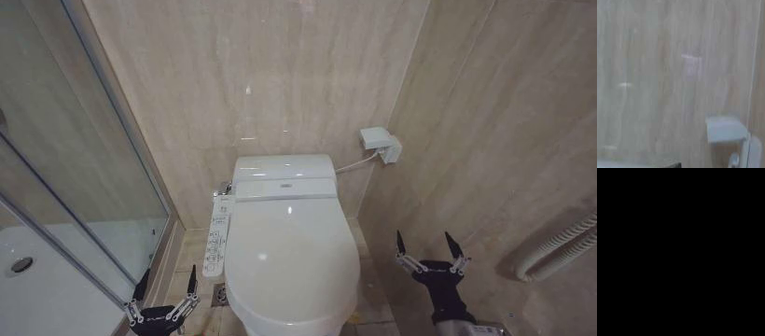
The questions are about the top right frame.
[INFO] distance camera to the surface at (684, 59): 749 mm
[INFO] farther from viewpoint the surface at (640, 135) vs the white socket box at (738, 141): the surface at (640, 135)
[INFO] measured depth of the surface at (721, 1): 752 mm
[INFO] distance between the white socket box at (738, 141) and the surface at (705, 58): 221 mm
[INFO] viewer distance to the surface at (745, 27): 743 mm
